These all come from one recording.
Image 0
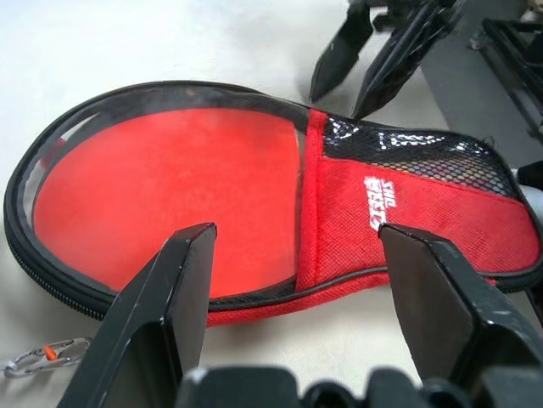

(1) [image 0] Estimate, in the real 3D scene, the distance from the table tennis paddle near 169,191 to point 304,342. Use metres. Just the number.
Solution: 0.102
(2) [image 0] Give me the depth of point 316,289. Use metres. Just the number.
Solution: 0.148
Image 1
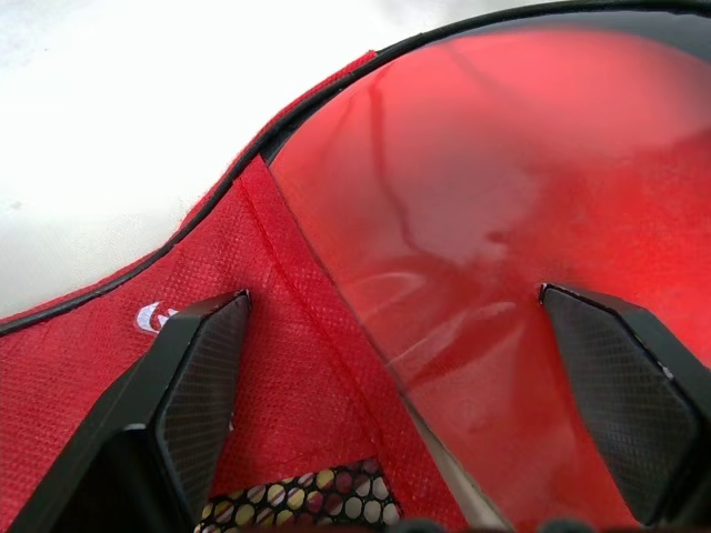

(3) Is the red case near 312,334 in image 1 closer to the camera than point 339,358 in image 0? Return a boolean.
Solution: true
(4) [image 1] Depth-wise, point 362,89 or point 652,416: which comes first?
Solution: point 652,416
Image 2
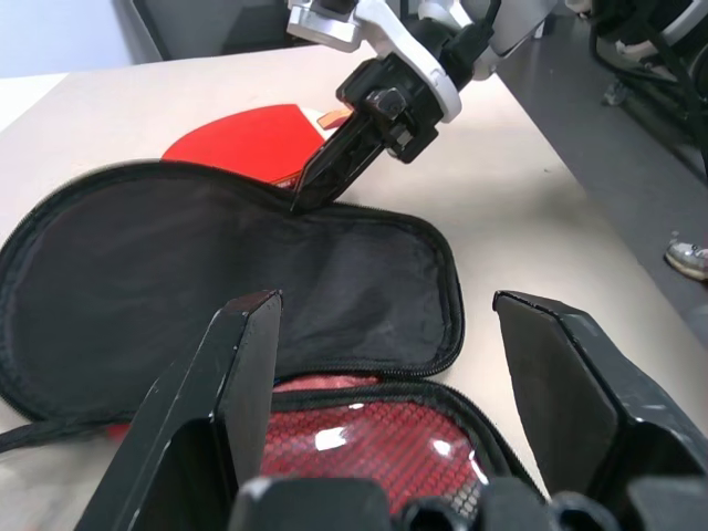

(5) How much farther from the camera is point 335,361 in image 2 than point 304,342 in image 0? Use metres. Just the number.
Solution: 0.057
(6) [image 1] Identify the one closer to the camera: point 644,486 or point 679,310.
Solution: point 644,486
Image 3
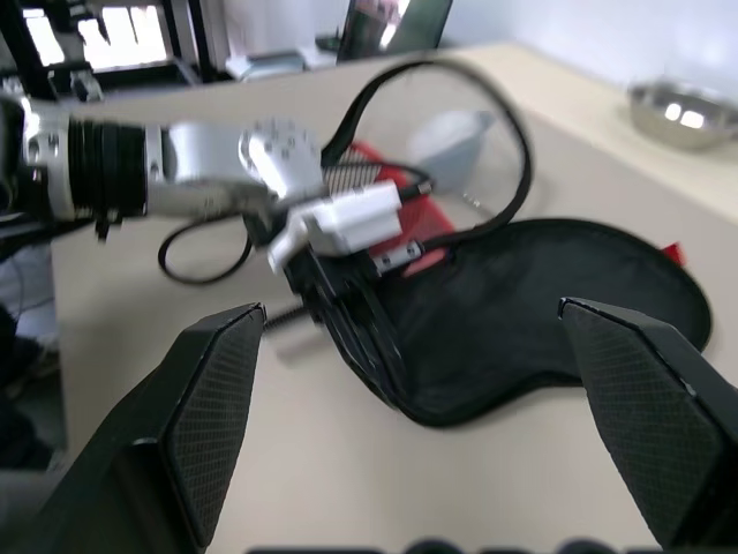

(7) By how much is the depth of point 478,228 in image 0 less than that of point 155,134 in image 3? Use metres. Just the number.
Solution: 0.095
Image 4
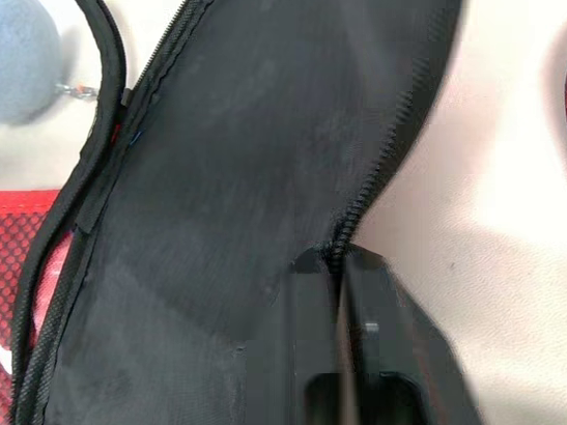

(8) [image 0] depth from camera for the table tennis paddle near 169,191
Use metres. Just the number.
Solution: 0.174
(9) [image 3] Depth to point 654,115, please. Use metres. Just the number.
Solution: 0.620
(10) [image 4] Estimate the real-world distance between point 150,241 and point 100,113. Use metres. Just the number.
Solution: 0.080
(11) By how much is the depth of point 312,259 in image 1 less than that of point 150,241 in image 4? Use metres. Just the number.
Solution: 0.044
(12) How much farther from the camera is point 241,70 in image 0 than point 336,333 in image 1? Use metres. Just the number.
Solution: 0.180
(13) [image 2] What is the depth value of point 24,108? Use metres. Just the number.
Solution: 0.577
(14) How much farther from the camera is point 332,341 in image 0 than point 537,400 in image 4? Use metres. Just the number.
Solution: 0.062
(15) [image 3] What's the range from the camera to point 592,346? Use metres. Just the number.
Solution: 0.093
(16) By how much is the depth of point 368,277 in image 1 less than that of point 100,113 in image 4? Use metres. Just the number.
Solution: 0.088
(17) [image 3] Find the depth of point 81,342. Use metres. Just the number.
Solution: 0.322
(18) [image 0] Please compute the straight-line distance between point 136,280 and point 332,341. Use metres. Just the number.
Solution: 0.120
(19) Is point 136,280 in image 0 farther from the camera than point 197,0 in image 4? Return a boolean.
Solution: false
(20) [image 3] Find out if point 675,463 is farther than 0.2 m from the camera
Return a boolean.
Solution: false
